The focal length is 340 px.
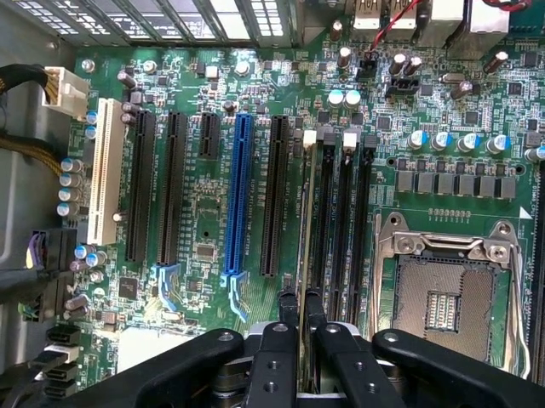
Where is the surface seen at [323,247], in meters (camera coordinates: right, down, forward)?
(0.029, 0.022, 0.187)

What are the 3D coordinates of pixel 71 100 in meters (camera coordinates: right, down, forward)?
(-0.118, -0.063, 0.195)

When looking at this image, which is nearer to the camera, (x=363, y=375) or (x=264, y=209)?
(x=363, y=375)

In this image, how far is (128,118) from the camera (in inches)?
7.71

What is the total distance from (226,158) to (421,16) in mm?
126

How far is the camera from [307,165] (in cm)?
18.9

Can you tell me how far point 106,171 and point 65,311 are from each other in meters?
0.088

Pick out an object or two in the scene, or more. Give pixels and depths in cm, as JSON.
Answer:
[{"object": "green motherboard", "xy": [205, 213], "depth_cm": 20.0}, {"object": "ram", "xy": [304, 213], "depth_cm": 18.9}, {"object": "empty processor socket", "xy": [447, 290], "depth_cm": 17.9}]

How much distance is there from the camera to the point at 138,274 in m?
0.205

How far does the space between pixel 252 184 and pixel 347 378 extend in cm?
13.2

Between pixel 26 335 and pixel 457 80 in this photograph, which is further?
pixel 26 335

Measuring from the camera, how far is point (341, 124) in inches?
7.46

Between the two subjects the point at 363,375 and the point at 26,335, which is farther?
the point at 26,335

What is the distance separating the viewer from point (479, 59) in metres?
0.178

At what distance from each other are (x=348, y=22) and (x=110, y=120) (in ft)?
0.480

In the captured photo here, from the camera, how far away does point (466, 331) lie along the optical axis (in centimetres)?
17.7

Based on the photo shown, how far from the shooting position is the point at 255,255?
19.5cm

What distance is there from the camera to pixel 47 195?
203 mm
